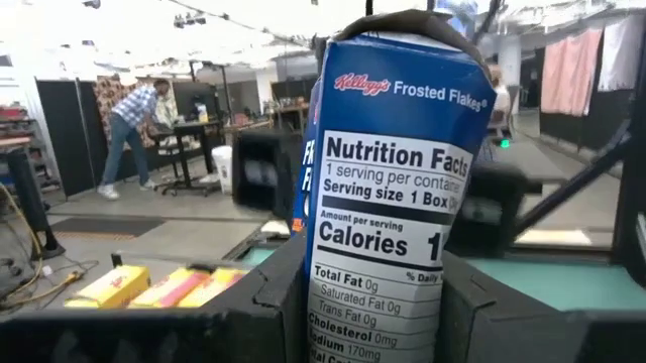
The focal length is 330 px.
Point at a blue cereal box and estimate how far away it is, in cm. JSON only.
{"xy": [407, 97], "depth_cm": 6.7}
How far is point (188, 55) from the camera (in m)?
5.299
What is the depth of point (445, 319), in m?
0.071
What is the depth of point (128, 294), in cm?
33.7
